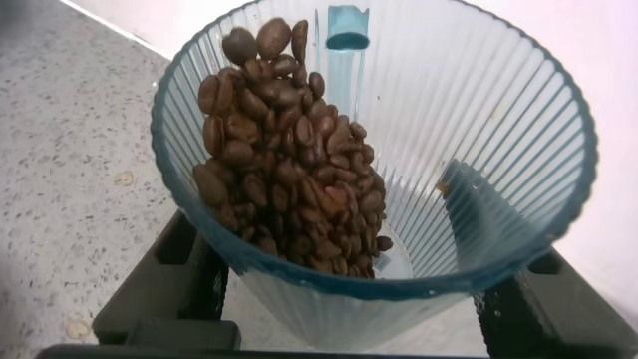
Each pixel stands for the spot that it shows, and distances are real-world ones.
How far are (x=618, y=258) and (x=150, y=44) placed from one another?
622 millimetres

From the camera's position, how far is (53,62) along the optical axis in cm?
25.1

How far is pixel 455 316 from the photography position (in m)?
0.32

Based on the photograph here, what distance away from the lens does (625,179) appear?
33.4cm

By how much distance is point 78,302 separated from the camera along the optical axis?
0.594 ft

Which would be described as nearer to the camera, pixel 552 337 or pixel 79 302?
pixel 552 337

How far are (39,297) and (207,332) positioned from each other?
0.17 meters

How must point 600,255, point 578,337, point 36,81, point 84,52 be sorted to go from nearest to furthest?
point 578,337 → point 36,81 → point 84,52 → point 600,255

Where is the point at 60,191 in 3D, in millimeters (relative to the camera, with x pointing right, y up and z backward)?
(-165, -6, -206)

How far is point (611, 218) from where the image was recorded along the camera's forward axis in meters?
0.38

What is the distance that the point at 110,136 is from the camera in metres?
0.24

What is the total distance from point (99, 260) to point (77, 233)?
0.02 meters

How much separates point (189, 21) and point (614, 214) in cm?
50.1

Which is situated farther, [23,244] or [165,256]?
[23,244]

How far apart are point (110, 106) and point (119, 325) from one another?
245 mm

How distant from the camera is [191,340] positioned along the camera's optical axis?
0.199ft

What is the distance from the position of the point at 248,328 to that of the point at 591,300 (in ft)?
0.64

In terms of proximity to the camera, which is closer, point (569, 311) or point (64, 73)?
point (569, 311)

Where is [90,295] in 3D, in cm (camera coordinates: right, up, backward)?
(-13.1, -6.5, -18.5)

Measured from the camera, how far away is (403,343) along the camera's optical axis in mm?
273

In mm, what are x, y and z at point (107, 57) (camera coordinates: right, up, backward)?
(-182, 109, -279)

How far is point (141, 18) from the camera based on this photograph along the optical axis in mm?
290

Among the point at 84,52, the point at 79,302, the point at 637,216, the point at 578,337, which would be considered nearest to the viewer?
the point at 578,337
